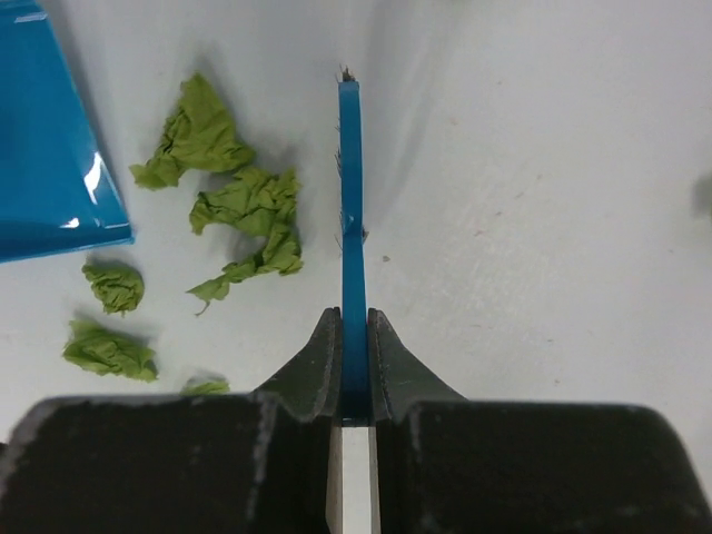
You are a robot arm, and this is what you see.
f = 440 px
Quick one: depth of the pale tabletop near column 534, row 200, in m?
It's 0.245 meters away.
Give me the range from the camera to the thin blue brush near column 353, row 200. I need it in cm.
I'd say 15.4 centimeters.
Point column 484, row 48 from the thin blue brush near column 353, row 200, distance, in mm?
About 130 millimeters.
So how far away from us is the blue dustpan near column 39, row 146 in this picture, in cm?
Depth: 24.3 centimeters.
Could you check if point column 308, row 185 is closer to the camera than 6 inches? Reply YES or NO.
NO
